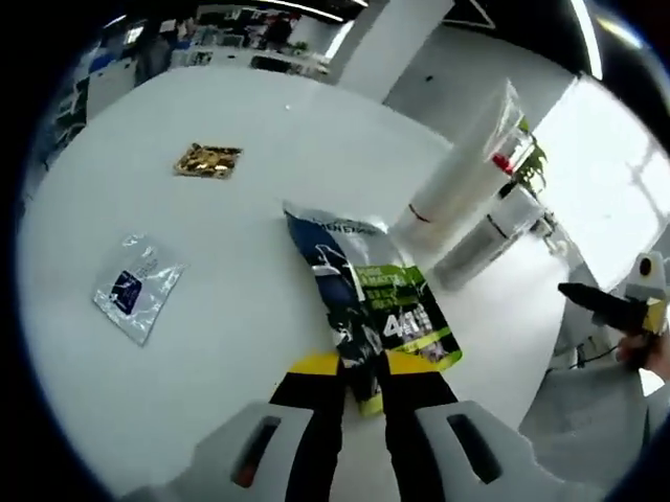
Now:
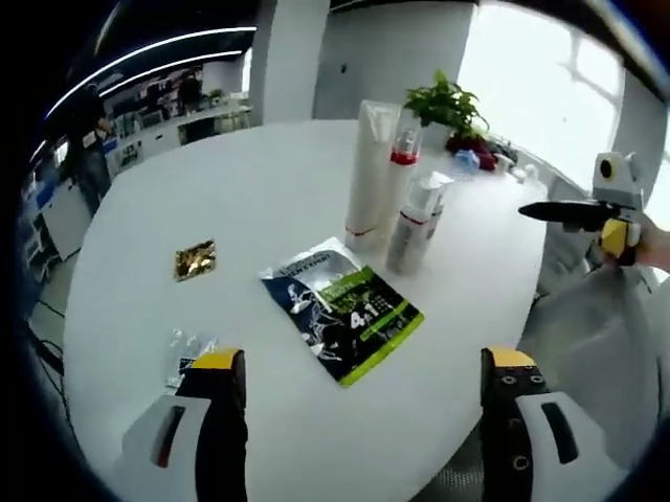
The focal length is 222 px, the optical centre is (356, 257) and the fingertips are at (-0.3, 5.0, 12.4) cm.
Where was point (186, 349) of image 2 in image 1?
[137, 261]
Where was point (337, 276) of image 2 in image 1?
[379, 260]
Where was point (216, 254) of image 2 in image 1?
[236, 165]
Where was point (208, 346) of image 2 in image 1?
[169, 270]
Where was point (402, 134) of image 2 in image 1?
[514, 140]
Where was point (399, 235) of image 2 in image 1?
[472, 240]
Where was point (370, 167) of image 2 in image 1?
[476, 150]
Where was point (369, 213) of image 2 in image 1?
[445, 202]
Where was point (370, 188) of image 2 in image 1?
[463, 173]
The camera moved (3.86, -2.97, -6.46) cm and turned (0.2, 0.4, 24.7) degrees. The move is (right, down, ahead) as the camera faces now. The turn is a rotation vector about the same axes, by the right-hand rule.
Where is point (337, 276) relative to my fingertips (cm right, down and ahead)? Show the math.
Same point in image 1: (379, 260)
Lens distortion: small
With the camera's turn undone = (379, 260) rotated by (-0.2, -0.4, -24.7) degrees = (377, 251)
Disparity in x = 377 - 337 = 40 px
Pixels from centre = 377 - 356 = 21 px
Depth = (focal length × move right - pixels from centre × move ahead) / disparity = (222 × 3.86 - 21 × (-6.46)) / 40 = (856.92 - (-135.66)) / 40 = 992.58 / 40 = 24.8 cm
Right of the camera = (x - centre x) × depth / focal length = (337 - 356) × 24.8 / 222 = -2.1 cm
Down from the camera = (y - centre y) × depth / focal length = (276 - 257) × 24.8 / 222 = 2.1 cm
From the fingertips = (right, down, depth) - fingertips = (-2.1, 2.1, 24.8) - (-0.3, 5.0, 12.4) = (-1.8, -2.9, 12.4) cm
Between the fingers? no
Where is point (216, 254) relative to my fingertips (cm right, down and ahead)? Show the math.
Same point in image 1: (236, 165)
Lens distortion: too large to triangulate
Estimated depth ≈ 25.2 cm
Right of the camera ≈ -18.6 cm
Down from the camera ≈ -0.4 cm
From the fingertips = (right, down, depth) - fingertips = (-18.6, -0.4, 25.2) - (-0.3, 5.0, 12.4) = (-18.3, -5.4, 12.8) cm
Between the fingers? no
